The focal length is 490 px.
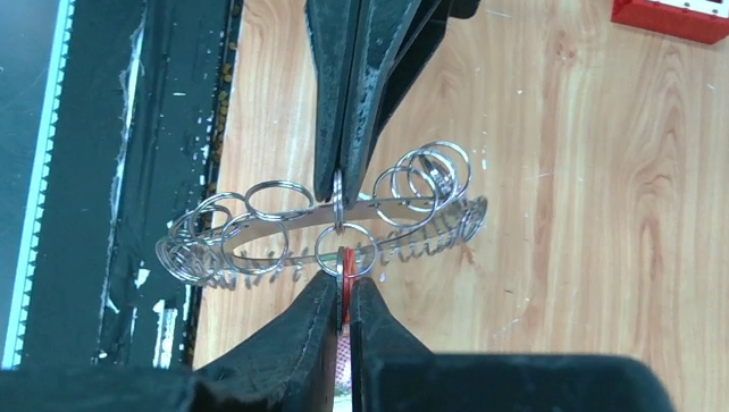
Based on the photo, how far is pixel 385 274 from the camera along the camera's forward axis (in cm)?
38.6

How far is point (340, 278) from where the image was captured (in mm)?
139

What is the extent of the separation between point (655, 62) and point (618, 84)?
0.04 metres

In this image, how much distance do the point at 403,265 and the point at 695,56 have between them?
320mm

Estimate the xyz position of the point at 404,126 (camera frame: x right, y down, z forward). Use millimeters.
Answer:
(33, -65, 402)

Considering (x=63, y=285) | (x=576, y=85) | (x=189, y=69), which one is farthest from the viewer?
(x=576, y=85)

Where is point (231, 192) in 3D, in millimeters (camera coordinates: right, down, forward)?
(-97, -10, 353)

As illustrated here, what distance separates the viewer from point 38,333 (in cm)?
35.5

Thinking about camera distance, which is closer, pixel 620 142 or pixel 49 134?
pixel 49 134

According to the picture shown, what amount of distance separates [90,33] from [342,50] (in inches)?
13.61

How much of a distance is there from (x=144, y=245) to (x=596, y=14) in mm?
425

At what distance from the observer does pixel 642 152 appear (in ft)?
1.37

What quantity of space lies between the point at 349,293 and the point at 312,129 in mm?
281

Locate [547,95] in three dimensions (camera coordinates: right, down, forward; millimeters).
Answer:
(155, -93, 416)

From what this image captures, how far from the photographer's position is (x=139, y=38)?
39.0 centimetres

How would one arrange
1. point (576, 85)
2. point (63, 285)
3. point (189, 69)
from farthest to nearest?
point (576, 85) > point (189, 69) > point (63, 285)

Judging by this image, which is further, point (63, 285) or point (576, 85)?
point (576, 85)

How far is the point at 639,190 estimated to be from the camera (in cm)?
41.3

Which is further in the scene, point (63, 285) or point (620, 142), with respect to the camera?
point (620, 142)

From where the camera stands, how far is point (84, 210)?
36.9 centimetres

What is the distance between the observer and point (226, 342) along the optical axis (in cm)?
36.9

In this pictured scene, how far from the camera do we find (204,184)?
38.4cm

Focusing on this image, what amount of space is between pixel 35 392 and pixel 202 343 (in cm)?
36.1
